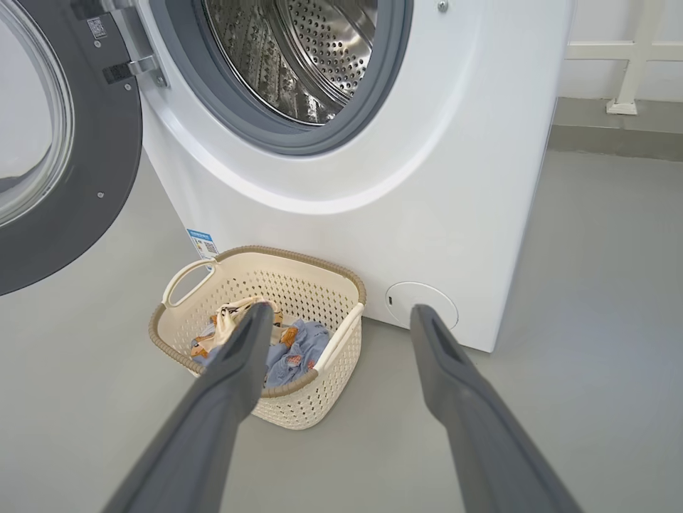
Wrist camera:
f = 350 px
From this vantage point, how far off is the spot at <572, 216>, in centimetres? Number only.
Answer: 73.6
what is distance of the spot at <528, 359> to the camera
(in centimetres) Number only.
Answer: 50.3
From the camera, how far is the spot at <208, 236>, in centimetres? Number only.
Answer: 65.4
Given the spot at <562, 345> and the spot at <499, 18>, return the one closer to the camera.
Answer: spot at <499, 18>
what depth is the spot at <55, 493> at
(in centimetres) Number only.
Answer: 43.6
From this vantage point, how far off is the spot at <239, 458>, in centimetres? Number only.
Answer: 44.8
